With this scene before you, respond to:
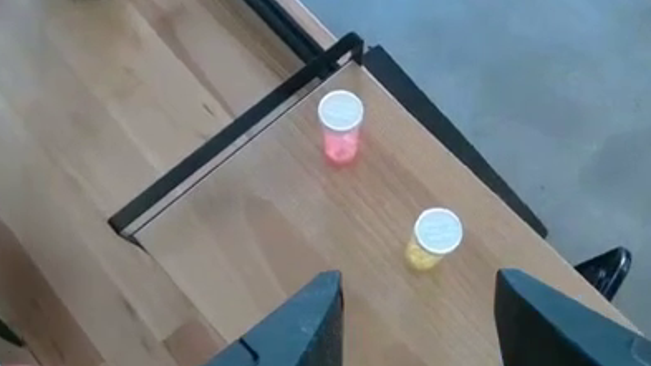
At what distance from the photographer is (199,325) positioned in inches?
19.10

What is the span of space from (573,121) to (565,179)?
18.1cm

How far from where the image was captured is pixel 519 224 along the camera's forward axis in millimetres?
363

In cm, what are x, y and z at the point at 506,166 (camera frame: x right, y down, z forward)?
(48.8, -4.5, 140.9)

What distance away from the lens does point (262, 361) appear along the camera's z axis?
68mm

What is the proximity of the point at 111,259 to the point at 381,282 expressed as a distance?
10.97 inches

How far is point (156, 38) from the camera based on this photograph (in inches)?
23.03

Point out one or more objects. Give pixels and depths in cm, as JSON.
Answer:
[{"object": "red-pink bottle", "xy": [342, 128], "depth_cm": 31.6}, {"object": "yellow bottle", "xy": [433, 237], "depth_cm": 29.4}]

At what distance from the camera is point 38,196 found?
0.529m

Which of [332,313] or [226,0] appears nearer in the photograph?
[332,313]

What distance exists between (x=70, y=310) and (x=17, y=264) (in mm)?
67

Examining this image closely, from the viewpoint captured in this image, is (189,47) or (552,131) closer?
(189,47)

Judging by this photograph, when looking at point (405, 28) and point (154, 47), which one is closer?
point (154, 47)

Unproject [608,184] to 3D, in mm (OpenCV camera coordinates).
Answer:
(767, 4, 1383)

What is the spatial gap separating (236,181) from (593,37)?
1517mm

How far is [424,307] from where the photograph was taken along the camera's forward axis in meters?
0.344

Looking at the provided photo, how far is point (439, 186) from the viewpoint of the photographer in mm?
373

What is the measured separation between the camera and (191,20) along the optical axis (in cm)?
59.2
